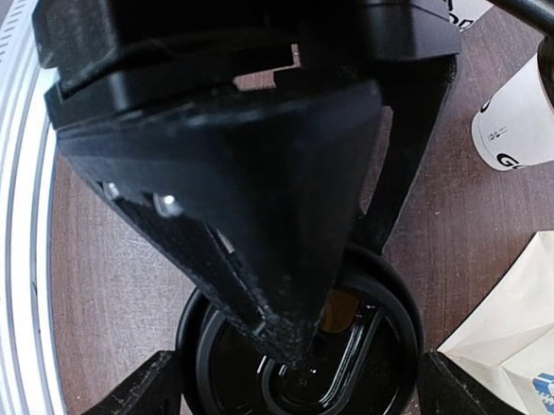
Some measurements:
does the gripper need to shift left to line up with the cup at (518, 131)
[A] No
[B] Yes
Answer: [A] No
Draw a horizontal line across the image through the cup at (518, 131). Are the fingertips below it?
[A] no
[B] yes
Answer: [B] yes
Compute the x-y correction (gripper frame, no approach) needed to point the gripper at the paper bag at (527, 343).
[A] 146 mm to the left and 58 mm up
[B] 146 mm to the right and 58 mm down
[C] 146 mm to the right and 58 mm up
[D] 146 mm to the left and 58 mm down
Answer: [B] 146 mm to the right and 58 mm down
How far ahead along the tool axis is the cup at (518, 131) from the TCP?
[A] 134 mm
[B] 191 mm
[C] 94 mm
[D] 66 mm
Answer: [A] 134 mm
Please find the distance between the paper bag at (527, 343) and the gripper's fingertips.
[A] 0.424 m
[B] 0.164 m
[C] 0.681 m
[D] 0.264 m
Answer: [B] 0.164 m
